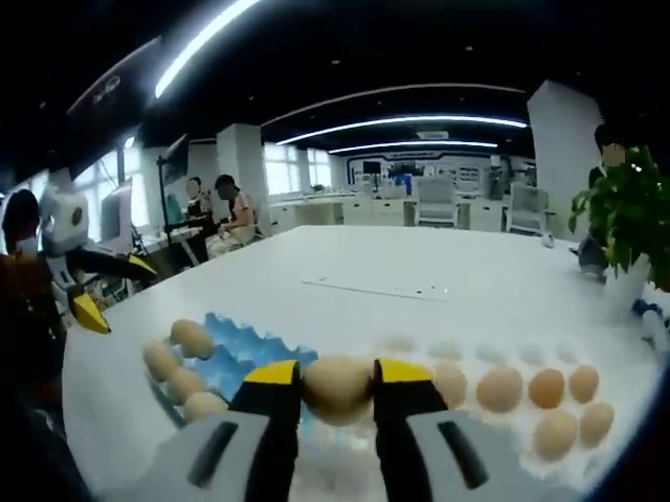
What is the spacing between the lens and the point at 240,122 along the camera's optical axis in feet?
11.51

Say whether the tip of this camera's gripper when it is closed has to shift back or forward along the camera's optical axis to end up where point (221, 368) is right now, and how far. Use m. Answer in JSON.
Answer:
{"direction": "forward", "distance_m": 0.070}

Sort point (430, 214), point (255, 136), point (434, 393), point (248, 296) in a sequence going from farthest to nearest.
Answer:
point (255, 136) → point (430, 214) → point (248, 296) → point (434, 393)

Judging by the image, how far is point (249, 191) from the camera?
4017 mm

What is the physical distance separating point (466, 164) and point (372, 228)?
6.05m

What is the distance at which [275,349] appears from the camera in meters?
0.23

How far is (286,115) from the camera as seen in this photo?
3.69 meters

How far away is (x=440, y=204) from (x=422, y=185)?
0.28 metres

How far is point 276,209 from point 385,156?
414.2cm

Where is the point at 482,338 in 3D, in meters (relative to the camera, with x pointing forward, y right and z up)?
(0.228, 0.188, -0.103)

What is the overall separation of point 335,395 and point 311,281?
0.38 metres

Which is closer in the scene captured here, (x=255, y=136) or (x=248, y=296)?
(x=248, y=296)

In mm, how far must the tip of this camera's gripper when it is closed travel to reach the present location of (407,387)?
57

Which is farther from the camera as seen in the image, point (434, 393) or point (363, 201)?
point (363, 201)

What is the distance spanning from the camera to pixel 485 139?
4433mm

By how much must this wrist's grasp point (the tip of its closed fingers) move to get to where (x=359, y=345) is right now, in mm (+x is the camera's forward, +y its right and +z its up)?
(131, 16, -53)

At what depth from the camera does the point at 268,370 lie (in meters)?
0.09

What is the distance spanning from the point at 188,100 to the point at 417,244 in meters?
3.95

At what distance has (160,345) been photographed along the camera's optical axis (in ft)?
0.63

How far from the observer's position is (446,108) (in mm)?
3275

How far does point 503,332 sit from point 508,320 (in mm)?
34

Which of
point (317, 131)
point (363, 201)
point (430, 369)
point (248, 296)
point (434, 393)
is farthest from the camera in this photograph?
point (317, 131)

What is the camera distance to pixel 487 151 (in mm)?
4660

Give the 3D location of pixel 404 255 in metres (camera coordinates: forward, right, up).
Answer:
(0.568, 0.179, 0.009)

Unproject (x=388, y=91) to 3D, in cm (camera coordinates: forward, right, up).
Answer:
(291.5, 88.9, 289.8)

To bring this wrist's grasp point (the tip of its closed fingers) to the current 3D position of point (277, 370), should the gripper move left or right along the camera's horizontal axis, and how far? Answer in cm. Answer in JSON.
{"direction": "left", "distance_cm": 3.8}

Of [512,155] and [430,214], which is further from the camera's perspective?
[512,155]
